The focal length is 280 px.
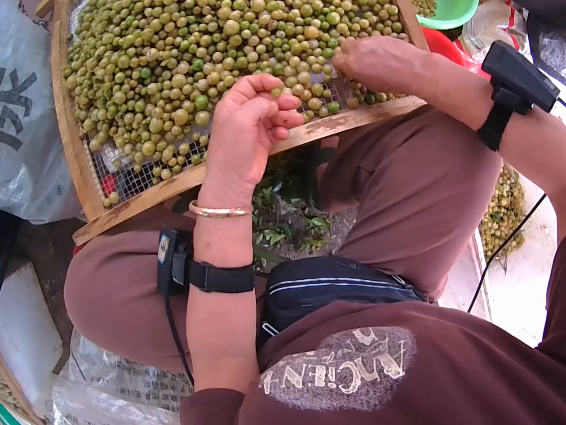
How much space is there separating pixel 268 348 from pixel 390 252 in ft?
0.63

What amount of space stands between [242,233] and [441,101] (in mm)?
229

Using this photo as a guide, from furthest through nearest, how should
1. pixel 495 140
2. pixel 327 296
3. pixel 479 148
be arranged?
pixel 327 296, pixel 479 148, pixel 495 140

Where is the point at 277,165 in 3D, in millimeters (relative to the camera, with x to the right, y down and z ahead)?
(-13, -104, 612)

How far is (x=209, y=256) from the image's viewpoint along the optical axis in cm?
24.5

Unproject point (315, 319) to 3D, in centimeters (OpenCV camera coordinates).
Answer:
(3.2, 11.8, 28.8)

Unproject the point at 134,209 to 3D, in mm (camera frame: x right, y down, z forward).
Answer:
(-204, -5, 335)

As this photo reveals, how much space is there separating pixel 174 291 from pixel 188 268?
0.03m

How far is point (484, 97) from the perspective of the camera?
0.18 m

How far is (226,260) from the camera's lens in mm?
248

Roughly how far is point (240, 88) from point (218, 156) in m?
0.08

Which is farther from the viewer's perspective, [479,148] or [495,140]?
[479,148]

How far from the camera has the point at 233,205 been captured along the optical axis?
248 millimetres

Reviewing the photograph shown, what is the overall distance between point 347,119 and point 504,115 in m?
0.18

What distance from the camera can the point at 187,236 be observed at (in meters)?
0.26

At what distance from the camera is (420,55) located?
22.1cm

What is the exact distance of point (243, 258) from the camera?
0.860 ft

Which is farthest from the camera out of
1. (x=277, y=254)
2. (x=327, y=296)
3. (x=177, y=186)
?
(x=277, y=254)

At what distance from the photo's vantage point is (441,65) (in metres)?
0.21

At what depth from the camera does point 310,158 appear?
0.59 meters

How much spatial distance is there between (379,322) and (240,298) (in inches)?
5.43

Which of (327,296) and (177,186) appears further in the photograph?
(177,186)
